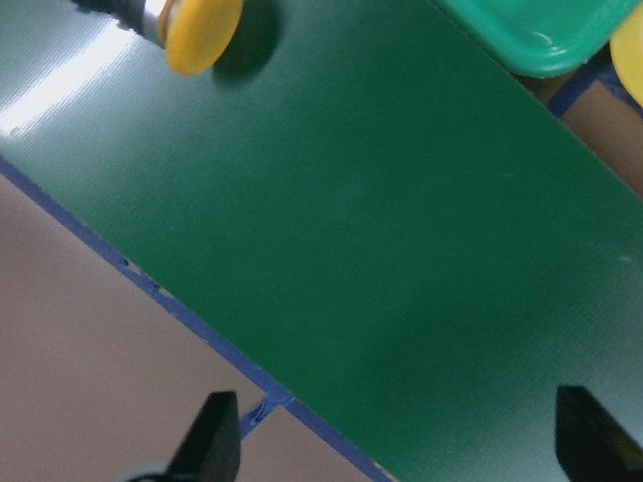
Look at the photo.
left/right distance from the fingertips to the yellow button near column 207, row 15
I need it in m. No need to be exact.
The horizontal offset in the image from the tool tip to the yellow button near column 207, row 15 is 0.06m to the left.
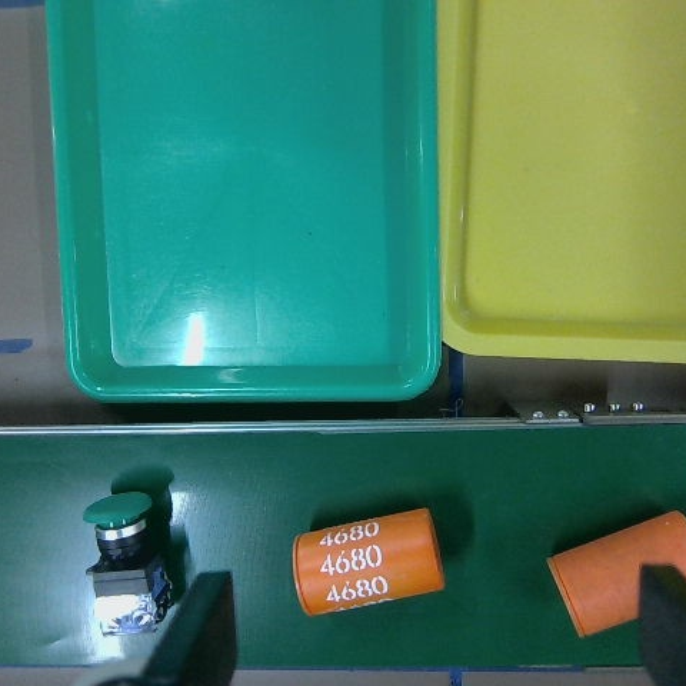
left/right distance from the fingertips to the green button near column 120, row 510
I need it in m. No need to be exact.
The horizontal offset in the image from the tool tip to the green button near column 120, row 510 is 0.17m to the left.
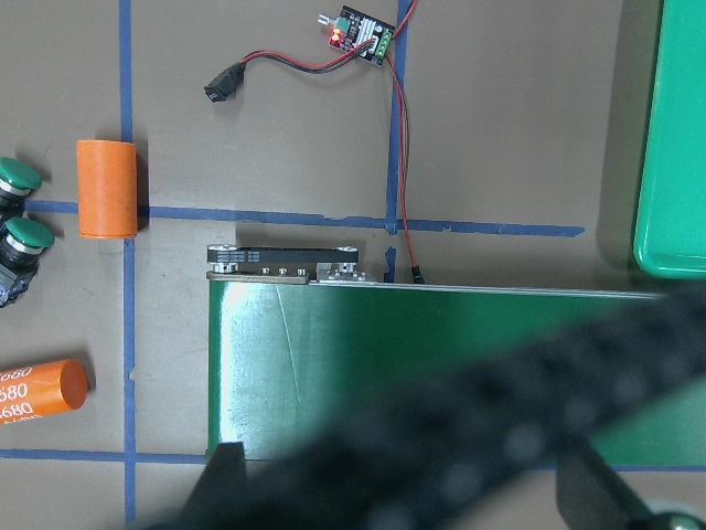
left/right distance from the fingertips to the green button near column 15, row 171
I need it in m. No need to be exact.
The horizontal offset in the image from the tool tip to the green button near column 15, row 171 is 0.31m to the left.
